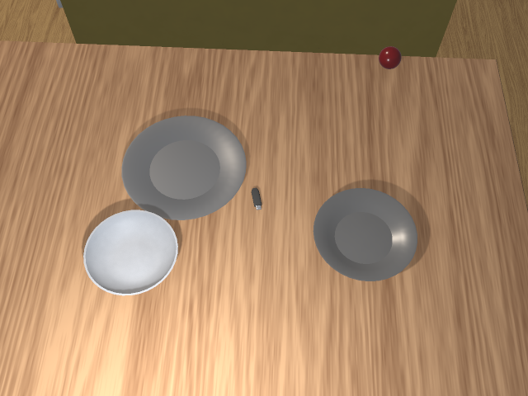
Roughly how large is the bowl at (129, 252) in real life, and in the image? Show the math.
Physical span ≈ 14.3 cm
Opposite edges: (84, 252), (176, 252)
Apparent span = 176 - 84 = 92 px
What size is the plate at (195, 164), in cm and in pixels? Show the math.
Physical span ≈ 21.2 cm
Opposite edges: (123, 183), (244, 152)
Apparent span = √((244 - 123)² + (183 - 152)²) = 125 px
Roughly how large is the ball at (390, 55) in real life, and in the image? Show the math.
Physical span ≈ 4.0 cm
Opposite edges: (381, 65), (397, 50)
Apparent span = √((397 - 381)² + (65 - 50)²) = 22 px
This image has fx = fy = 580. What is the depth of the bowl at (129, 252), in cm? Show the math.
Depth = focal length · physical span / apparent span = 580 · 14.3 / 92 = 90.2 cm
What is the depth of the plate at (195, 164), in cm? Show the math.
Depth = focal length · physical span / apparent span = 580 · 21.2 / 125 = 98.4 cm
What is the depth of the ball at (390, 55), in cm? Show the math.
Depth = focal length · physical span / apparent span = 580 · 4.0 / 22 = 105.5 cm
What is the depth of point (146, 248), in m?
0.93
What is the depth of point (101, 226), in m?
0.92
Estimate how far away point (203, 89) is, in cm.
110.1
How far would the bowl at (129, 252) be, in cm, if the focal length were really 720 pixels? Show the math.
Depth = focal length · physical span / apparent span = 720 · 14.3 / 92 = 111.9 cm
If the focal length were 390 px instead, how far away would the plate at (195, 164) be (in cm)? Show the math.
Depth = focal length · physical span / apparent span = 390 · 21.2 / 125 = 66.1 cm
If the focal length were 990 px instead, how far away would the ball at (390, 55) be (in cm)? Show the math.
Depth = focal length · physical span / apparent span = 990 · 4.0 / 22 = 180.0 cm
